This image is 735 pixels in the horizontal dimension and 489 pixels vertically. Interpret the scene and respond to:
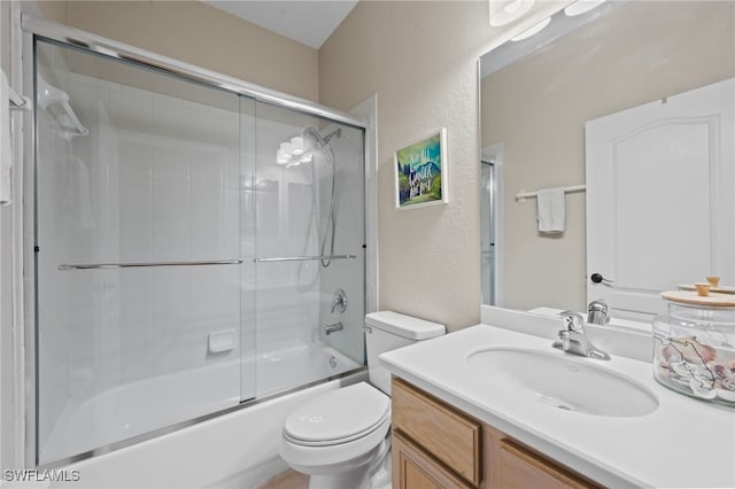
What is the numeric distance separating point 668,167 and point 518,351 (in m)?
0.63

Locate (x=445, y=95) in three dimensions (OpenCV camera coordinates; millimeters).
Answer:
(345, -661, 1379)

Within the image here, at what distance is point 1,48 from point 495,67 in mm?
1651

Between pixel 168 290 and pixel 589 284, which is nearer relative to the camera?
pixel 589 284

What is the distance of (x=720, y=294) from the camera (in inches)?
27.4

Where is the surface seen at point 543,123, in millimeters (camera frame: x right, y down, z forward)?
(612, -421, 1077)

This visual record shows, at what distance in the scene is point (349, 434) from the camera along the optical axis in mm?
1110

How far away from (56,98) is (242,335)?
1.44 meters

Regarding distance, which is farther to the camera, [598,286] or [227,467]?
[227,467]

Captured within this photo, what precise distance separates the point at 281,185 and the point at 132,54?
37.8 inches

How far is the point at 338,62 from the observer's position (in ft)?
7.16

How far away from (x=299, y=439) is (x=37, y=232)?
1.23 meters

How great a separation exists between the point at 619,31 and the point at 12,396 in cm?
218

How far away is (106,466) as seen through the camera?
118 cm

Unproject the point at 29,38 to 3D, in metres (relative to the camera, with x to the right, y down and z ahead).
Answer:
(-1.19, -0.72, 1.09)

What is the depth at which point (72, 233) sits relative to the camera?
4.88 feet

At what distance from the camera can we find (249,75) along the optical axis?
215 centimetres

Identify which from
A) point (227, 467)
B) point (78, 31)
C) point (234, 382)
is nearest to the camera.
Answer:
point (78, 31)

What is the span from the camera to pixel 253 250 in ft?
6.42

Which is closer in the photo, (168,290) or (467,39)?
(467,39)

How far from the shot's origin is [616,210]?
34.9 inches

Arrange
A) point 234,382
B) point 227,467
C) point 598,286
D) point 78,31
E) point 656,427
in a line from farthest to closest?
1. point 234,382
2. point 227,467
3. point 78,31
4. point 598,286
5. point 656,427

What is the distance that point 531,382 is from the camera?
0.92 metres
